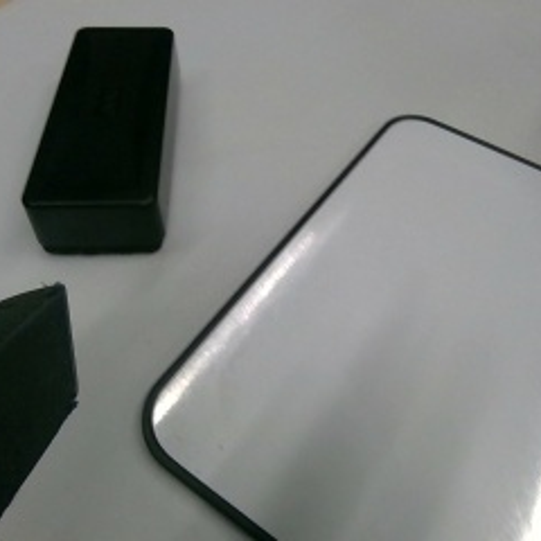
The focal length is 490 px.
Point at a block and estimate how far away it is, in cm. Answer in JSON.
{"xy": [98, 136], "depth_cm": 19.7}
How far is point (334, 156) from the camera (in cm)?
23.9
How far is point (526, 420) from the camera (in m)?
0.163
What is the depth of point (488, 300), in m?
0.191
